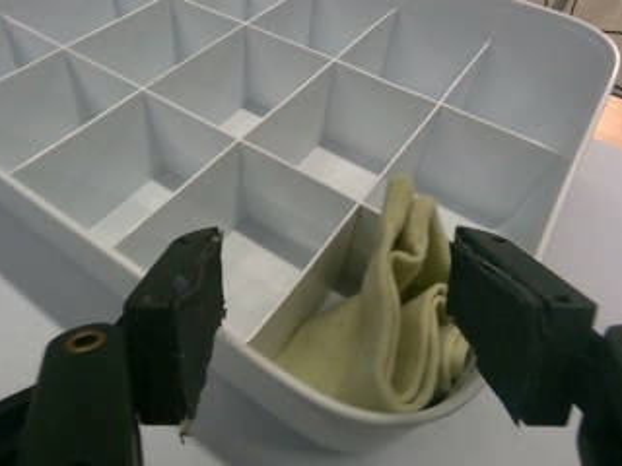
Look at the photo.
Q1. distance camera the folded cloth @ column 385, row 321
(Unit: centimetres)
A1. 12 cm

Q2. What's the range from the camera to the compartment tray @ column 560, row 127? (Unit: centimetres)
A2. 24 cm

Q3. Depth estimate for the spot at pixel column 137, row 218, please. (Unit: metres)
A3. 0.23 m

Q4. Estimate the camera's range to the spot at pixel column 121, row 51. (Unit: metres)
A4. 0.25 m

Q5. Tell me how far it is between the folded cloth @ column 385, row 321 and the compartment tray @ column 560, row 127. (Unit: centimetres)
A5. 19 cm

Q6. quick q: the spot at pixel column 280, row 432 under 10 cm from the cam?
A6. no

